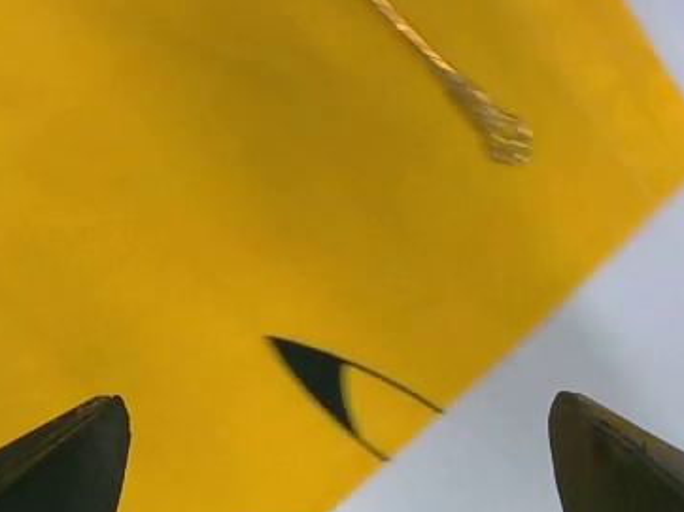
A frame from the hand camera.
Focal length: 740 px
Prompt: Camera-to-surface at (x=414, y=378) range?
Response: 32.9cm.

Prompt: Looking at this photo, what's the depth of the surface at (x=514, y=184)?
Response: Close to 33.4cm.

Prompt: What's the as-the-crow-flies distance from the surface at (x=514, y=184) to the surface at (x=414, y=378)?
Response: Roughly 9.8cm.

Prompt: Measure the straight-line distance from the surface at (x=346, y=116) to the surface at (x=586, y=339).
Response: Just about 15.3cm.

Prompt: Depth to the surface at (x=346, y=116), please.
Response: Estimated at 31.4cm.

Prompt: Determine whether the surface at (x=254, y=193) is positioned at a distance of less than 50cm from the camera. Reply YES or NO.
Response: YES

